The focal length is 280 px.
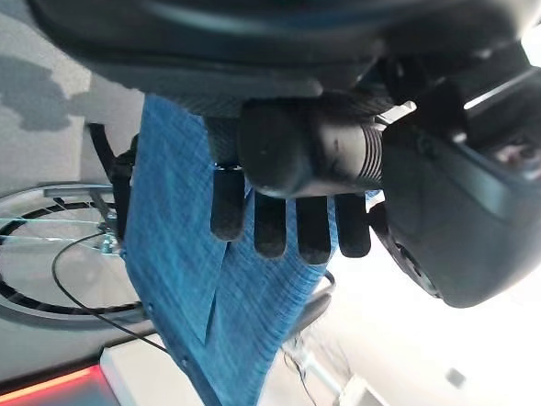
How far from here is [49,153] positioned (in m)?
0.704

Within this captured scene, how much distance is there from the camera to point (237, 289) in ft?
0.960

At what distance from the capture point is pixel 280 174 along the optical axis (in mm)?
69

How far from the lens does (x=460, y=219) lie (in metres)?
0.060

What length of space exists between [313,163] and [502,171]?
0.124 ft

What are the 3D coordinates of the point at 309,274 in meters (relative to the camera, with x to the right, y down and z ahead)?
(0.033, 0.060, 0.231)

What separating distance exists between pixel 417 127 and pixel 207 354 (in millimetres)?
391

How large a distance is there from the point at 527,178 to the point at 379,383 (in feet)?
6.695

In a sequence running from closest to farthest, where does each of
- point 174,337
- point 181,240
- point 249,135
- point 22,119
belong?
point 249,135 → point 181,240 → point 174,337 → point 22,119

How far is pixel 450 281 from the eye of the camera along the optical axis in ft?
0.235

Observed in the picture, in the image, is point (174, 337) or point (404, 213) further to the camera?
point (174, 337)

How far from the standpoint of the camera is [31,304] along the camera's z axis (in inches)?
19.11

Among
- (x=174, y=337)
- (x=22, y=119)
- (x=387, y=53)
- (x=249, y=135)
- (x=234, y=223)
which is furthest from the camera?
(x=22, y=119)

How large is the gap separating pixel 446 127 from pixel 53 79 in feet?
2.678

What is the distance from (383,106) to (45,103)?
31.84 inches

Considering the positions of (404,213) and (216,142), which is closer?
(404,213)

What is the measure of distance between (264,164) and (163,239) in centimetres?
36.2

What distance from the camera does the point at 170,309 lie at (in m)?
0.436

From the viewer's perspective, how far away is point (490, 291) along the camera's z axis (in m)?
0.067

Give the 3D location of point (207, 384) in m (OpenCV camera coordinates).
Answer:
(-0.088, 0.252, 0.386)

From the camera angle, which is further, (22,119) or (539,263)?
(22,119)

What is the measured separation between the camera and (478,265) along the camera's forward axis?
6.3 cm

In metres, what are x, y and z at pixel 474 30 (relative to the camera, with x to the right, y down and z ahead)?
(0.034, -0.029, 0.045)
